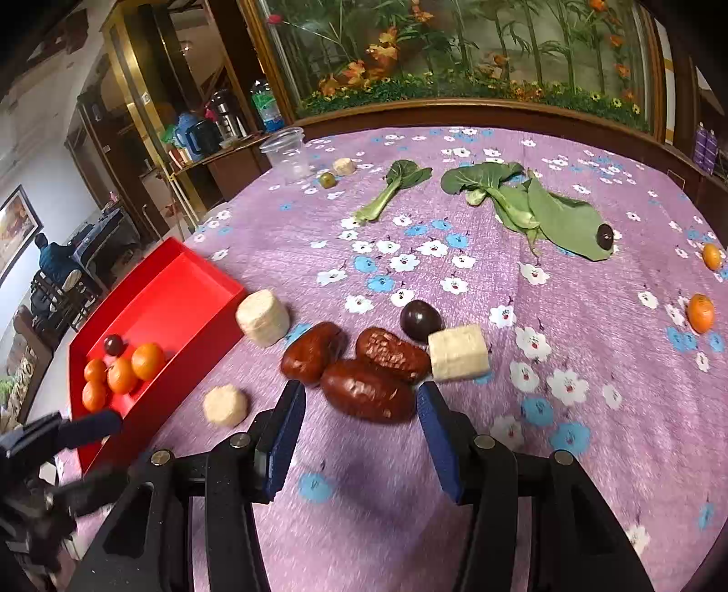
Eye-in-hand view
Determine whether the pale cut block at 457,353 is positioned farther from the camera than the red tray at 181,291. Answer: No.
Estimate the distance between the camera and the counter at 591,273. Answer: Approx. 171 mm.
Could you estimate how far the spot at 142,164 is from the camera? Answer: Approx. 2976 mm.
Estimate, in the real 3D scene, the distance from the dark plum at 420,318 to the pale cut block at 457,353. Answer: Approx. 35 mm.
So is the spot at 379,265 further from the camera than 500 mm, would you say? Answer: No.
Which of the dark plum at 420,318 or the spot at 274,266 is the shorter distance from the camera? Answer: The dark plum at 420,318.
